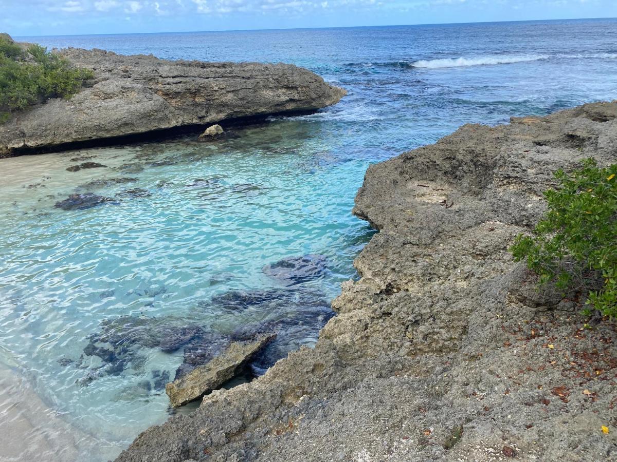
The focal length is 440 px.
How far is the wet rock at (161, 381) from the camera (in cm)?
627.3
